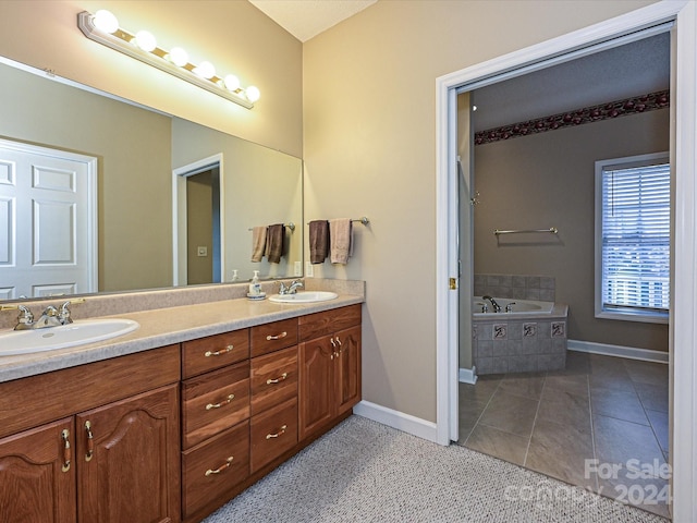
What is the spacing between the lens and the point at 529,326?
9.95 feet

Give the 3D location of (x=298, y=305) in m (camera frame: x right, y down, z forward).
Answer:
(-0.27, 0.24, 1.79)

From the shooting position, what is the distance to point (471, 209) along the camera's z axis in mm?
2809

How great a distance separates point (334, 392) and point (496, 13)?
226 cm

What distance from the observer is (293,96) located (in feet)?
8.10

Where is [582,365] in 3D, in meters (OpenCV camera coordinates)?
(2.26, 1.01, 3.19)

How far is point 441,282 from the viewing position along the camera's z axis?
6.18ft

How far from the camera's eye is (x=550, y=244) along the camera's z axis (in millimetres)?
3803

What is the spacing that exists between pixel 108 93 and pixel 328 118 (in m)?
1.32

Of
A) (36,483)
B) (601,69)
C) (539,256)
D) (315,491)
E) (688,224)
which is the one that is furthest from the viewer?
(539,256)

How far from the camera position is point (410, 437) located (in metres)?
2.00

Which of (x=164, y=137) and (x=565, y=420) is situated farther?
(x=565, y=420)

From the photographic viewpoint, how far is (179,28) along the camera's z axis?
179cm

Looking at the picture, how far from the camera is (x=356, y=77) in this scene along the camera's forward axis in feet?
7.33

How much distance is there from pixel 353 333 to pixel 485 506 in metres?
1.09

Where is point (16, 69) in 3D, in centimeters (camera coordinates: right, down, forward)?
(-131, -76, 130)

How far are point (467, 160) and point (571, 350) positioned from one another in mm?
2517

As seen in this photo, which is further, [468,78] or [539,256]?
[539,256]

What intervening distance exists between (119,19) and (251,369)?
1760mm

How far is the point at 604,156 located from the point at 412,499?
3825 millimetres

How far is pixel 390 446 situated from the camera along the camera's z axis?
1.91 metres

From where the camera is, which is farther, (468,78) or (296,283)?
(296,283)

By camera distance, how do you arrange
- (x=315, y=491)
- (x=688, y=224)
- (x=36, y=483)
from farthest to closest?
(x=315, y=491), (x=688, y=224), (x=36, y=483)
